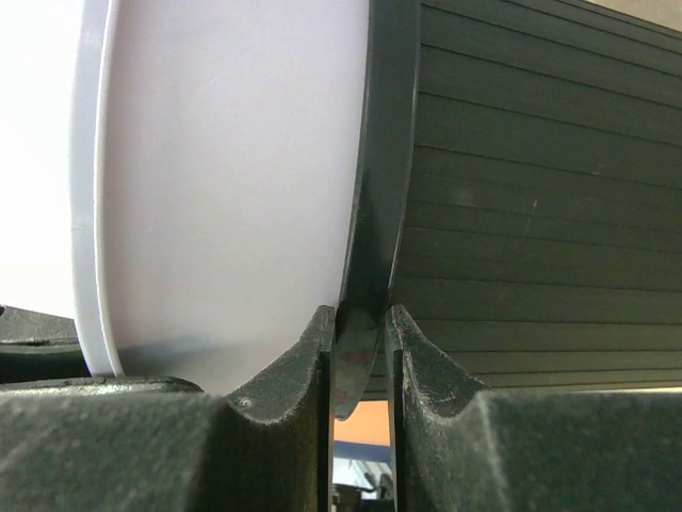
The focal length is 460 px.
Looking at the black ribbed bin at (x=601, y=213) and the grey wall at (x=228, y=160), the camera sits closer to the grey wall.
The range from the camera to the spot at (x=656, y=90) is 179 millimeters.
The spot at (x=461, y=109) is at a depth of 160 millimeters.
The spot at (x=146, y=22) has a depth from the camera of 113 millimeters.
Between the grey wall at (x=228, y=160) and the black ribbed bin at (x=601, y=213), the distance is 150 millimeters.
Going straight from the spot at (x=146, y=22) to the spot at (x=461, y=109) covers 101 millimeters.
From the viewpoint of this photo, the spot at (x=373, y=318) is 144 millimeters away.
